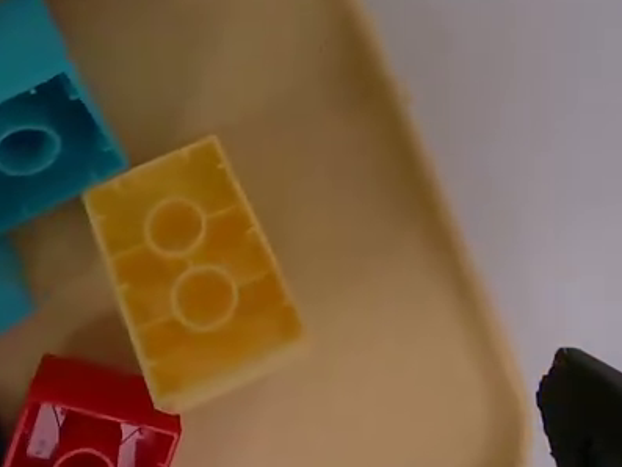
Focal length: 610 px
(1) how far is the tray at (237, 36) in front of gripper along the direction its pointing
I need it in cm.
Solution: Approx. 7.1cm.
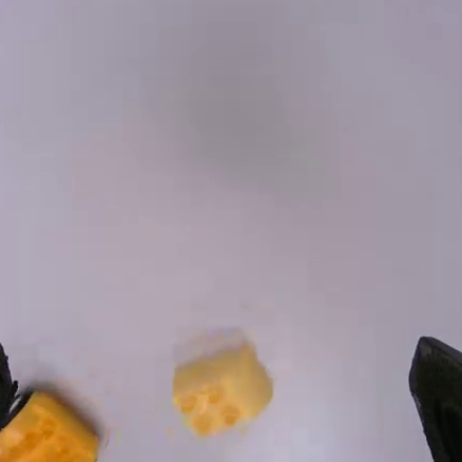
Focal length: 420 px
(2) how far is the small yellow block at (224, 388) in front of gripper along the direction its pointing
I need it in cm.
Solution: Approx. 8.1cm.
